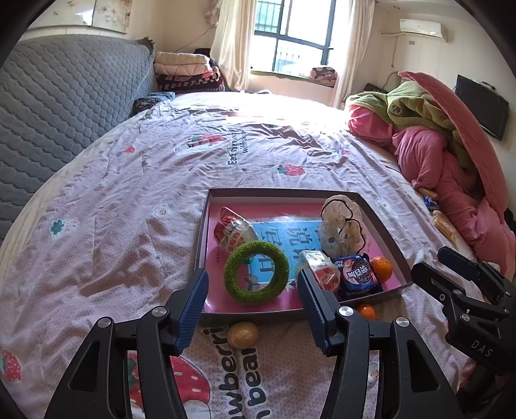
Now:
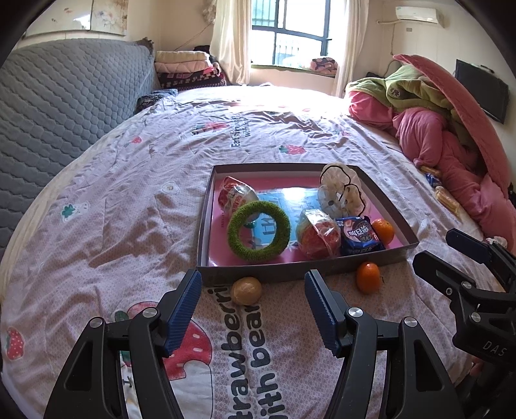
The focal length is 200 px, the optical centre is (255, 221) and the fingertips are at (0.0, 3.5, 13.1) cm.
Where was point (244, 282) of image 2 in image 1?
[241, 328]
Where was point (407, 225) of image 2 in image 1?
[405, 262]
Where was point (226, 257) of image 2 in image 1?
[222, 298]
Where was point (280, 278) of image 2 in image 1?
[277, 320]
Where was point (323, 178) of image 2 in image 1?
[324, 212]
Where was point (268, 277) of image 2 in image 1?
[265, 321]
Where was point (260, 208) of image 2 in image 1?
[259, 249]
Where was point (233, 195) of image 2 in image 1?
[230, 231]
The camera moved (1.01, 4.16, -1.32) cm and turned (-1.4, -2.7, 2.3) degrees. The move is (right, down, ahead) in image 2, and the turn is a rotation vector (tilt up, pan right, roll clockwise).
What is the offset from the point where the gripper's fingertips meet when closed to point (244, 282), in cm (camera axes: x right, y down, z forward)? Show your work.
Match in image 1: (241, 328)
Lens distortion: too large to triangulate
Depth ~ 19.4 cm
Right of the camera ~ -1.1 cm
Down from the camera ~ 6.1 cm
From the fingertips = (right, down, depth) - fingertips = (-1.1, 6.1, 19.4) - (0.0, 3.5, 13.1) = (-1.1, 2.6, 6.3) cm
If I closed now, would that point be between the fingertips? no
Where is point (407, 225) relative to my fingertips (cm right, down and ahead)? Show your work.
Match in image 1: (405, 262)
Lens distortion: too large to triangulate
Depth ~ 24.5 cm
Right of the camera ~ 23.9 cm
Down from the camera ~ 0.6 cm
From the fingertips = (right, down, depth) - fingertips = (23.9, 0.6, 24.5) - (0.0, 3.5, 13.1) = (23.9, -2.9, 11.4) cm
If I closed now, would that point be between the fingertips? no
